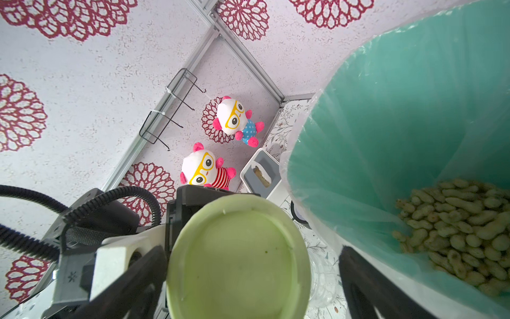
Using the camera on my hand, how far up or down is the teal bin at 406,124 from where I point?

1.4 cm up

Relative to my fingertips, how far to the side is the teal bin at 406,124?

21.2 cm to the right

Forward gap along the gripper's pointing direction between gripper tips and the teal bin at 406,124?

17.9 cm

